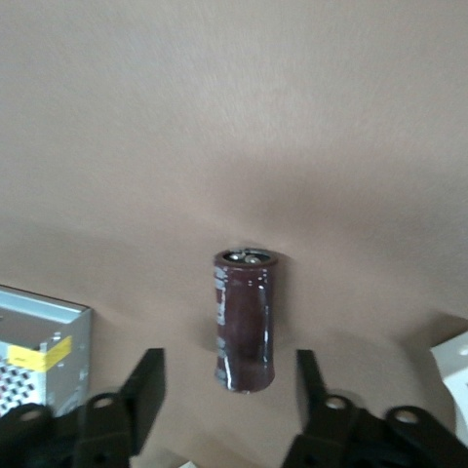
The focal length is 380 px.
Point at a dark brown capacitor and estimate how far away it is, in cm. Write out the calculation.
Location: (245, 320)
Opposite edges: (246, 248), (246, 392)
Span in pixels = 392 - 248 = 144 px
Physical span ~ 6.5 cm
Distance = focal length * physical span / span in pixels = 380 * 6.5 / 144 = 17.2 cm
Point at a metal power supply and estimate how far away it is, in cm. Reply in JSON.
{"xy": [7, 342], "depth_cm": 17.5}
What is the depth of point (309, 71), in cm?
15.7
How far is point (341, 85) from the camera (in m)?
0.157
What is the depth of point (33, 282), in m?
0.208
